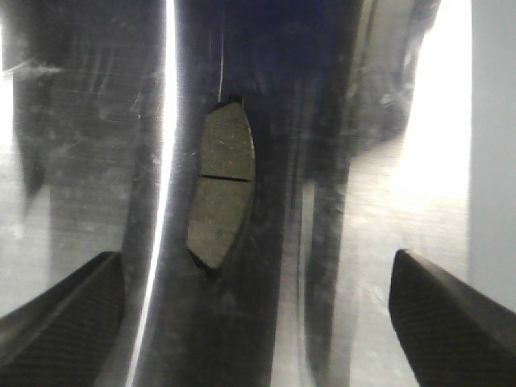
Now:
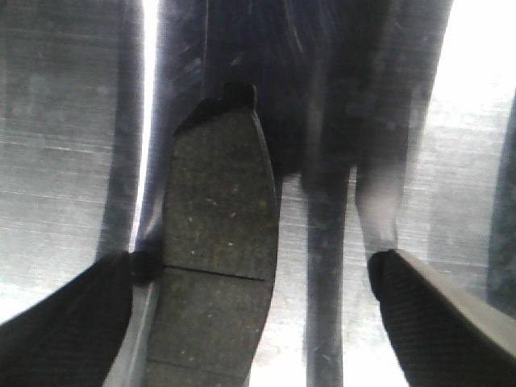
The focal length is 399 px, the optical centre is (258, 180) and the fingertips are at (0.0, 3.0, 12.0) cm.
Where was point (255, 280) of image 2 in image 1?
[242, 179]
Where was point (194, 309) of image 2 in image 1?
[212, 195]
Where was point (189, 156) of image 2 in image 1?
[212, 122]
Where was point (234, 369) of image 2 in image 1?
[232, 226]
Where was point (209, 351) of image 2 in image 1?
[219, 217]
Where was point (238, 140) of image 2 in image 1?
[234, 114]
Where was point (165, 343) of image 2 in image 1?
[197, 214]
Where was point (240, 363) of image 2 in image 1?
[235, 222]
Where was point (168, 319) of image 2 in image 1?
[200, 201]
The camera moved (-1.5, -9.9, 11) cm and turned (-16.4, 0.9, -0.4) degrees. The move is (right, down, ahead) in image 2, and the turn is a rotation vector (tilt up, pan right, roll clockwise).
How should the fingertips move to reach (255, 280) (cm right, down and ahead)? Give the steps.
In image 1: (242, 179)
Lens distortion: small
Corrected for the turn = (242, 179) rotated by (16.4, -0.9, 0.4) degrees = (235, 61)
Disparity in y = 61 - 280 = -219 px
Pixels from centre = 61 - 180 = -119 px
Depth = (focal length · move down - pixels from centre · move ahead) / disparity = (399 · (-9.9) - (-119) · 11) / (-219) = (-3950.1 - (-1309)) / (-219) = -2641.1 / (-219) = 12.1 cm
Right of the camera = (x - centre x) · depth / focal length = (255 - 258) · 12.1 / 399 = -0.1 cm
Down from the camera = (y - centre y) · depth / focal length = (280 - 180) · 12.1 / 399 = 3.0 cm
From the fingertips = (right, down, depth) - fingertips = (-0.1, 3.0, 12.1) - (0.0, 3.0, 12.0) = (-0.1, 0.0, 0.1) cm
Would closing now pinch that exact spot? yes
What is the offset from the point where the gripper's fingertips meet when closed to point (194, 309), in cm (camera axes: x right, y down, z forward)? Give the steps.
In image 1: (212, 195)
Lens distortion: small
Corrected for the turn = (212, 195) rotated by (16.4, -0.9, 0.4) degrees = (204, 78)
Disparity in y = 78 - 309 = -231 px
Pixels from centre = 78 - 180 = -102 px
Depth = (focal length · move down - pixels from centre · move ahead) / disparity = (399 · (-9.9) - (-102) · 11) / (-231) = (-3950.1 - (-1122)) / (-231) = -2828.1 / (-231) = 12.2 cm
Right of the camera = (x - centre x) · depth / focal length = (194 - 258) · 12.2 / 399 = -2.0 cm
Down from the camera = (y - centre y) · depth / focal length = (309 - 180) · 12.2 / 399 = 3.9 cm
From the fingertips = (right, down, depth) - fingertips = (-2.0, 3.9, 12.2) - (0.0, 3.0, 12.0) = (-2.0, 0.9, 0.2) cm
Would closing now pinch that exact spot? maybe
